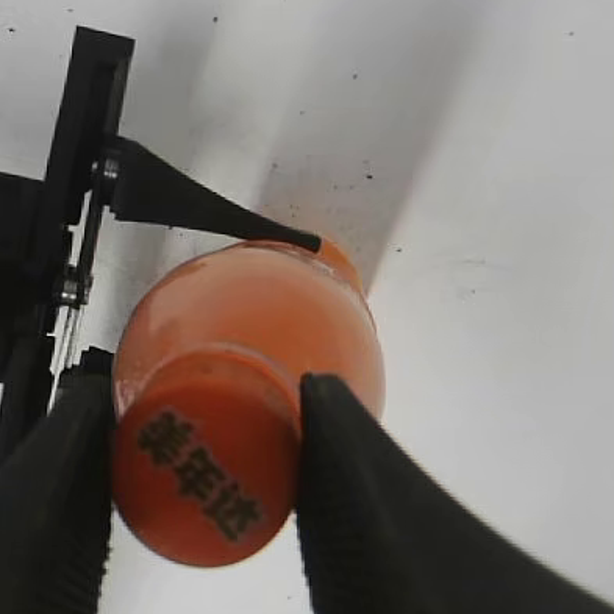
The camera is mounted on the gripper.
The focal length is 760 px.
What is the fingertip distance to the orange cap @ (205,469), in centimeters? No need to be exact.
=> 1 centimeter.
